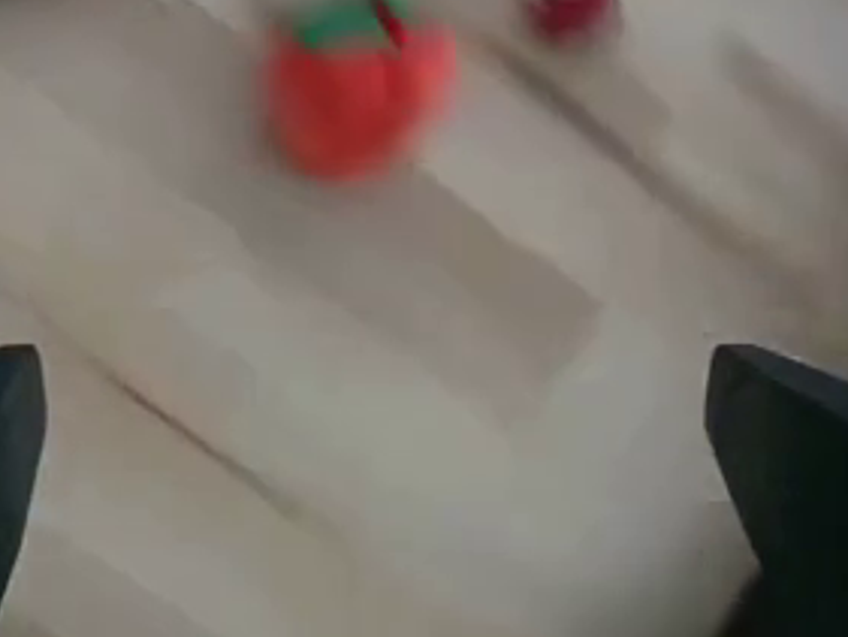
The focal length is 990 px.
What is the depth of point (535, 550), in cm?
27.3
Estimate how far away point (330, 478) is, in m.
0.264
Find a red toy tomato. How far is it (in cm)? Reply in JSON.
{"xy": [360, 61], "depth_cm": 23.4}
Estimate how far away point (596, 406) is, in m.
0.276
